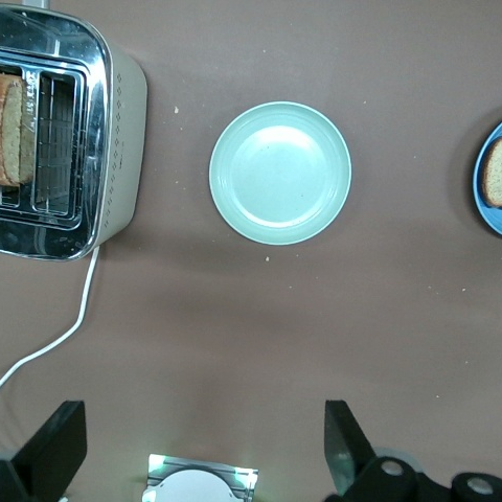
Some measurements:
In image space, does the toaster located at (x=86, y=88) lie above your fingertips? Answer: Yes.
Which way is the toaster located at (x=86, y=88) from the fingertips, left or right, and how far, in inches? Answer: Something like 5.3 in to the left.
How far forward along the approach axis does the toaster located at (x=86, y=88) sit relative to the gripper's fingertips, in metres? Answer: Something like 0.250 m.
